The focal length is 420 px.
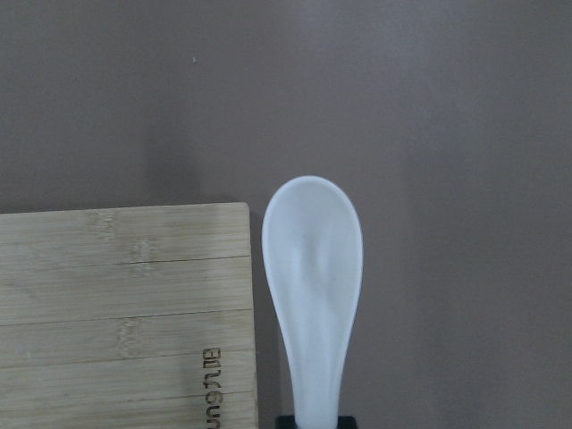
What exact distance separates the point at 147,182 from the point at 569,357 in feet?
0.973

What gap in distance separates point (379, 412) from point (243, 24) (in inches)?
10.77

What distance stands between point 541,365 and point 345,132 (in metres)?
0.198

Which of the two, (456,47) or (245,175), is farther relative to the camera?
(456,47)

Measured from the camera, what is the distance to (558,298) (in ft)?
0.903

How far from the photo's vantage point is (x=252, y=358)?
0.778 ft

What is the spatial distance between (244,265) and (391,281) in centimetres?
9.6

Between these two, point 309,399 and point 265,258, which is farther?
point 265,258

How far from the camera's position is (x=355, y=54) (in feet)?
0.976

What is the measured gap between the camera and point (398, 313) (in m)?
0.266

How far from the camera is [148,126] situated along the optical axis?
27.6 cm

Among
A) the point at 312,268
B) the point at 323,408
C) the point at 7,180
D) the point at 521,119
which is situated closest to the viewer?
the point at 323,408

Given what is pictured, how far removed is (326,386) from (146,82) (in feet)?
0.749

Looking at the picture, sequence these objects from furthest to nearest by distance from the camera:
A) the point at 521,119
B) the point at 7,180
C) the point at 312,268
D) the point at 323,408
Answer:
the point at 521,119
the point at 7,180
the point at 312,268
the point at 323,408

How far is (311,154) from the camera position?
0.922ft

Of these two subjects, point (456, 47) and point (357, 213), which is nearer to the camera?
point (357, 213)

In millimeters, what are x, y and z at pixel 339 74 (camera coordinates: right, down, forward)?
(37, -101, 294)

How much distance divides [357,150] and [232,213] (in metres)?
0.097

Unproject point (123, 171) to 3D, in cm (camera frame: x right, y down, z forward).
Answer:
(-10.5, -3.0, 26.9)

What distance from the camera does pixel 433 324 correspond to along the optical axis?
0.872ft

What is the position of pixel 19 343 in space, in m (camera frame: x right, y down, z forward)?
(-0.147, 0.070, 0.228)

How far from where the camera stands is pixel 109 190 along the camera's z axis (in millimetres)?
266

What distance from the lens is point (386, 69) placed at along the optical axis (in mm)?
297
